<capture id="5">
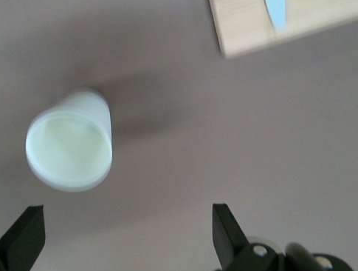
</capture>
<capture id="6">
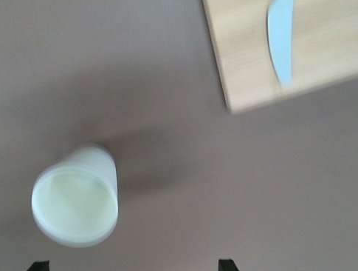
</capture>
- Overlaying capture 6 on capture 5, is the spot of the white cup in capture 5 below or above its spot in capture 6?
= above
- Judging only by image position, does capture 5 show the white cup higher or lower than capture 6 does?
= higher
